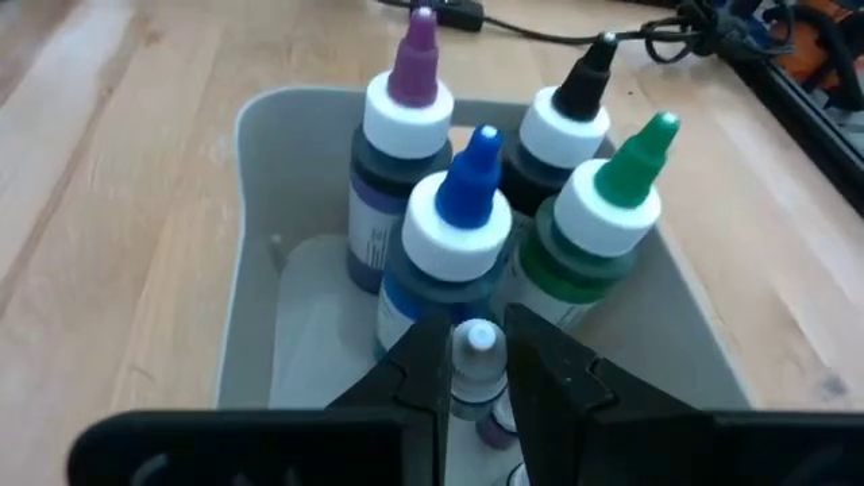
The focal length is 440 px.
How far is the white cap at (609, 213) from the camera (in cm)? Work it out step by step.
True size: about 2.5 cm
Endpoints: (564, 187), (645, 234)
Apparent size = sqrt((645 - 564)^2 + (234 - 187)^2) = 94 px
Depth = focal length * true size / apparent size = 440 * 2.5 / 94 = 11.7 cm
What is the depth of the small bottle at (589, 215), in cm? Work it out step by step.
True size: about 2.5 cm
Endpoints: (557, 197), (636, 243)
Apparent size = sqrt((636 - 557)^2 + (243 - 197)^2) = 91 px
Depth = focal length * true size / apparent size = 440 * 2.5 / 91 = 12.1 cm
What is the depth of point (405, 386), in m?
0.065
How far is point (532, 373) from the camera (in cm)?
8.0
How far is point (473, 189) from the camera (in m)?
0.100
